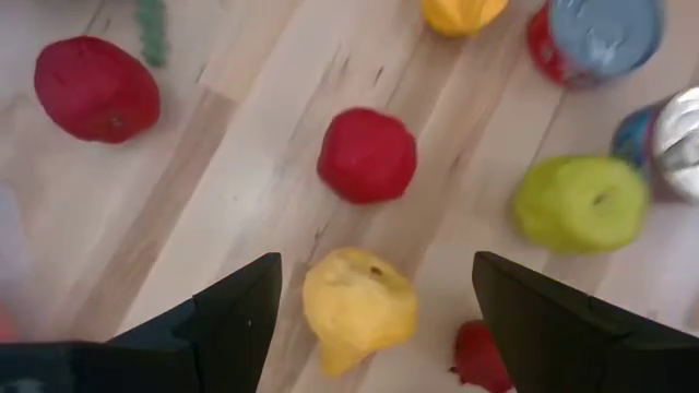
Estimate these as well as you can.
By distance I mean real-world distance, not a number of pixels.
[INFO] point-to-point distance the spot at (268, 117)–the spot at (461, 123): 15.1 cm.
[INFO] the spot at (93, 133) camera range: 22.3 cm.
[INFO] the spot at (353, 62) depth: 27.7 cm.
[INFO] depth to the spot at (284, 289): 26.4 cm.
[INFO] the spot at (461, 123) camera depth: 27.9 cm.
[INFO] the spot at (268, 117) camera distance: 27.1 cm.
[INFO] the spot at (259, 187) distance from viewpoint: 26.7 cm.
